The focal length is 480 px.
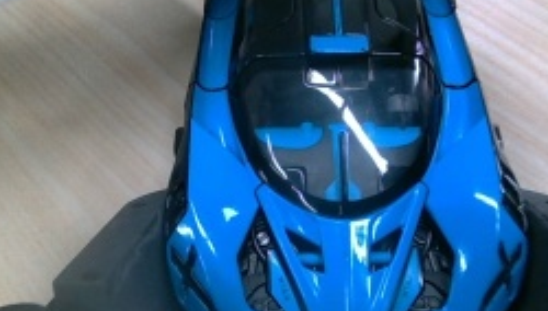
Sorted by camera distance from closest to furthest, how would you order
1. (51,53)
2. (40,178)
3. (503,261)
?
(503,261) < (40,178) < (51,53)

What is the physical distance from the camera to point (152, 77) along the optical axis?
14.0 cm

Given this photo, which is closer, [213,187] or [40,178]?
[213,187]

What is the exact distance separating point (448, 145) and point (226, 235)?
0.04m

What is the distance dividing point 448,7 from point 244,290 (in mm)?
74

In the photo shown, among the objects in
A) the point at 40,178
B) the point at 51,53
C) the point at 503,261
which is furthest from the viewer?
the point at 51,53

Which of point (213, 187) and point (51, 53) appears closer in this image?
point (213, 187)

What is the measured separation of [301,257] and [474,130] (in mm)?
39

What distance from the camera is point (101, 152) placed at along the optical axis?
0.414ft

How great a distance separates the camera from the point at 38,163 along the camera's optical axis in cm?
12.5

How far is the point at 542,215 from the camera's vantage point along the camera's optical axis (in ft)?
0.25

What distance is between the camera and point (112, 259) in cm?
6.8

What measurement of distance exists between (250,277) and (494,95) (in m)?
0.09

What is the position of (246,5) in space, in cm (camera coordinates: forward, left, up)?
(9.7, 0.5, 2.9)

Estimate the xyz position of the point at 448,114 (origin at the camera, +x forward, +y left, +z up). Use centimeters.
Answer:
(8.6, -3.2, 0.7)

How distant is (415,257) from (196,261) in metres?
0.04

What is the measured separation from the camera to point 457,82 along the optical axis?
91 millimetres

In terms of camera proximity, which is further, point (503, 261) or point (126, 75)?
point (126, 75)

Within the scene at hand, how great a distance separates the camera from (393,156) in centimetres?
8.1

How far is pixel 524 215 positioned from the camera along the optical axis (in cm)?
7.6

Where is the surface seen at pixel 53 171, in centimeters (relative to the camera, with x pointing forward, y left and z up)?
(12.4, 5.6, -0.4)

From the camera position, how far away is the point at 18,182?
0.401ft
